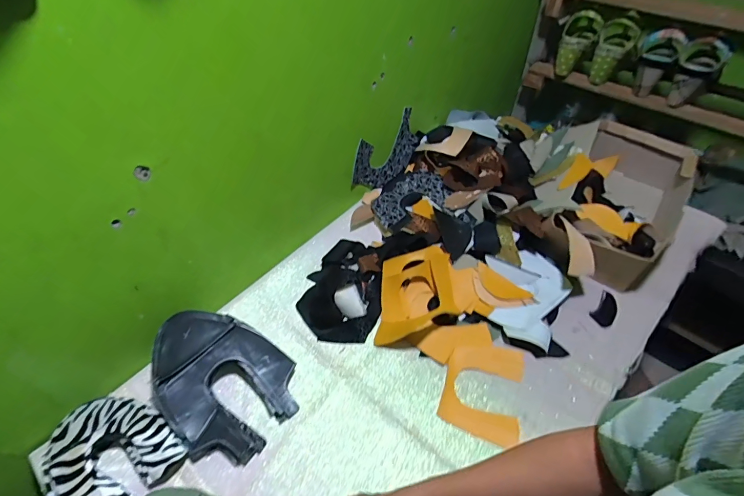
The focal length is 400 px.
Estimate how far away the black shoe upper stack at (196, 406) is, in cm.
64.1
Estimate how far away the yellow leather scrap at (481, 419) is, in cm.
65.8
